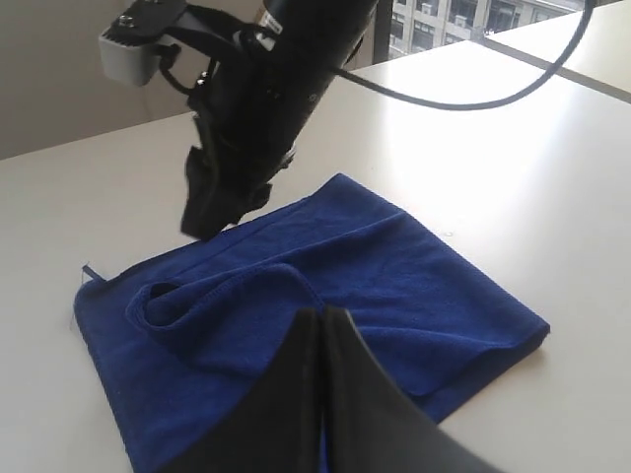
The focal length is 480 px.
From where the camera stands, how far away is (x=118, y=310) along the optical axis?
427 mm

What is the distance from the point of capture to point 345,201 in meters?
0.545

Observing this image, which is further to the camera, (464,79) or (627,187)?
(464,79)

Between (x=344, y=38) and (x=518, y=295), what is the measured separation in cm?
28.2

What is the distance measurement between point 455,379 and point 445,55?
2.308 feet

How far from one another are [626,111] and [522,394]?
557mm

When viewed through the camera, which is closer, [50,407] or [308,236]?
[50,407]

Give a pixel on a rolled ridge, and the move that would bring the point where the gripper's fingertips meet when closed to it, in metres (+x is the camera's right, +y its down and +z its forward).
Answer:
[197, 295], offset (-0.105, 0.040, 0.312)

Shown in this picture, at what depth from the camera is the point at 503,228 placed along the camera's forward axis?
0.510m

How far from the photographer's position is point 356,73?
2.805 feet

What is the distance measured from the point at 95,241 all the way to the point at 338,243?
0.825 ft

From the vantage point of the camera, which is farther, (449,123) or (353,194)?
(449,123)

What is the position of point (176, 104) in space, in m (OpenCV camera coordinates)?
(-0.217, -0.173, 0.773)

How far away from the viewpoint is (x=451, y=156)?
629mm

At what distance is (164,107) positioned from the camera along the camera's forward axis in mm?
761

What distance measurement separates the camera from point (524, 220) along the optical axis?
1.708 feet

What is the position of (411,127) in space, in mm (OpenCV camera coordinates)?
(140, -124, 695)

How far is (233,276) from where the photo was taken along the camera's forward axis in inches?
17.58
